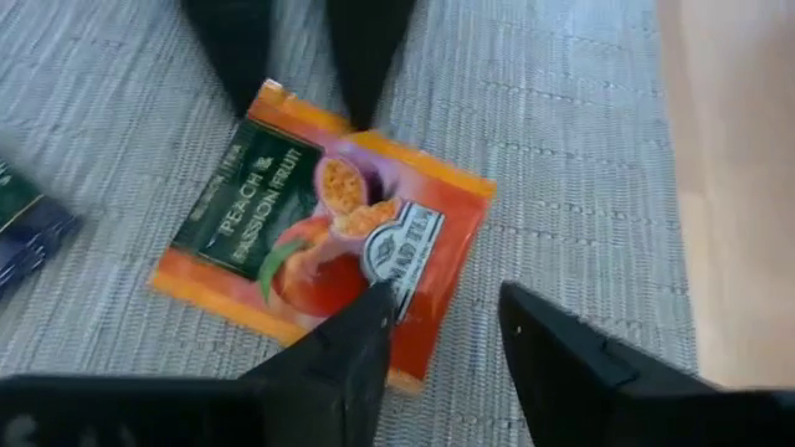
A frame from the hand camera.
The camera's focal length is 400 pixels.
Suppose the picture is reflected across a vertical line. Would the orange peach-and-passion-fruit tea sachet at (x=326, y=230) then sit to the right or left of the dark sachet at (x=25, y=230)?
left
To centre the dark sachet at (x=25, y=230) by extending the frame, which side should I extend, left or right?
left
